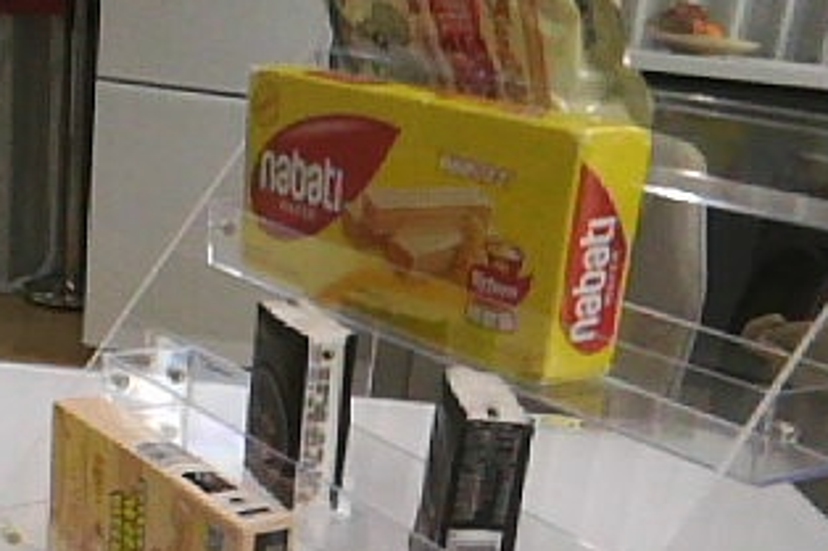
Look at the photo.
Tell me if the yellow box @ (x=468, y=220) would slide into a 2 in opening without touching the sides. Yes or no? No
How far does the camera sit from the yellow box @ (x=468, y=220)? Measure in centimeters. 49.0 cm
